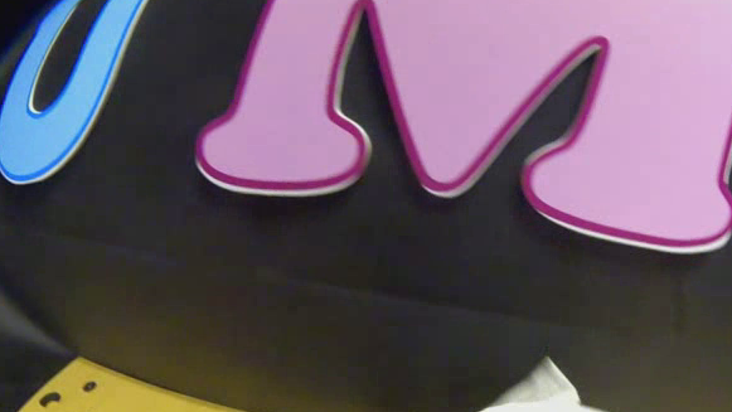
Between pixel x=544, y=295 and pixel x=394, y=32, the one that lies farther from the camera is pixel x=544, y=295.
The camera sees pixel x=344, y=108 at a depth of 243 mm.
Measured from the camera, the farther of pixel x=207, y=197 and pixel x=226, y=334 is pixel x=226, y=334.
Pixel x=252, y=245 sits 292 mm from the camera.
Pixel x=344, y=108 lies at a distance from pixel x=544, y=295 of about 197 mm.
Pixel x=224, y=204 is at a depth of 285 mm.
